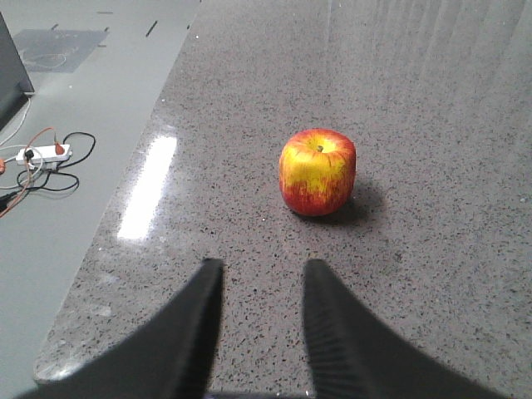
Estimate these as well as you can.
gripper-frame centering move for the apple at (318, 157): Right 4.6 centimeters and down 2.6 centimeters
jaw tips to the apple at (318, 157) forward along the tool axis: 21.6 centimeters
